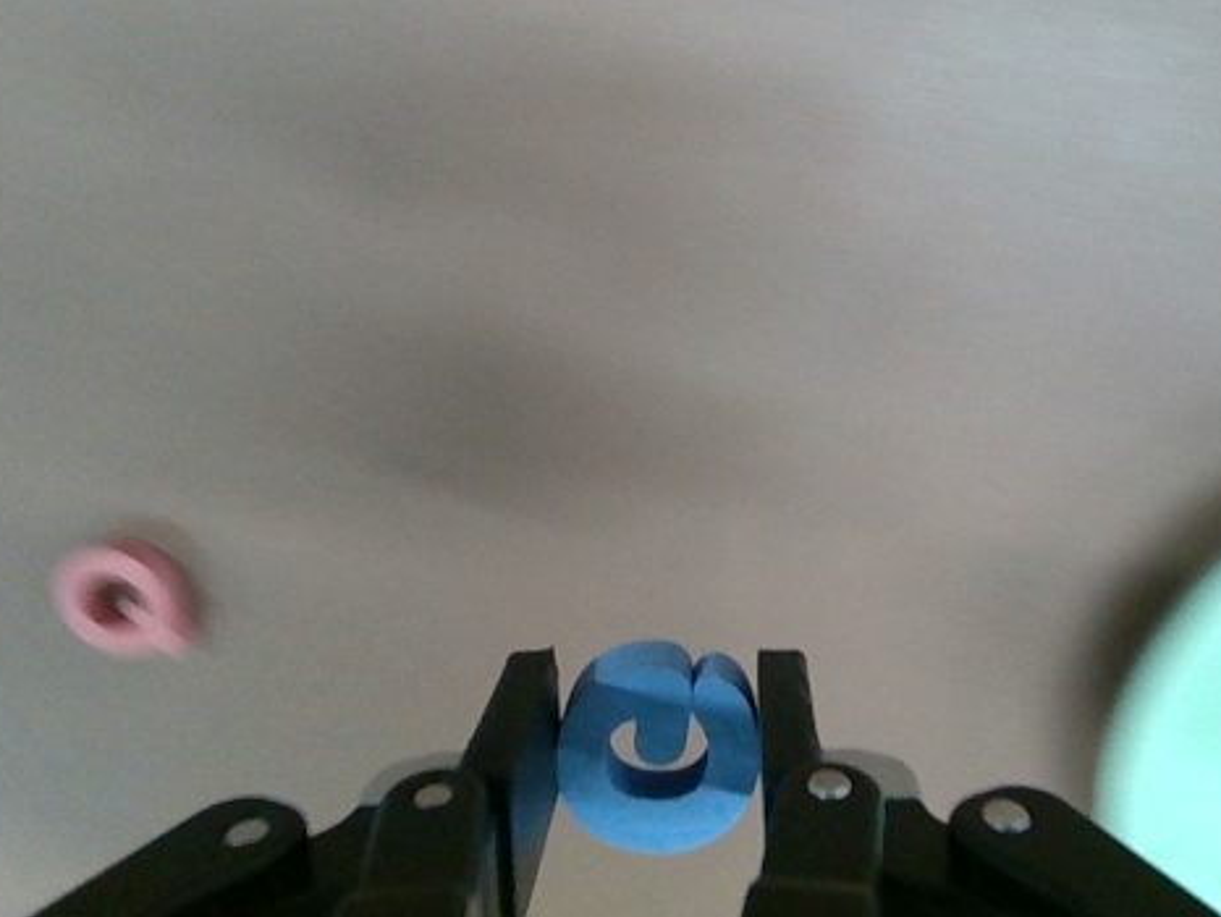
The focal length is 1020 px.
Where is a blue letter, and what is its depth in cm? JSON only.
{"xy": [656, 748], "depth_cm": 14.4}
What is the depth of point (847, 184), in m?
0.254
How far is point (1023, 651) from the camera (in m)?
0.285
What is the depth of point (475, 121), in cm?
25.3
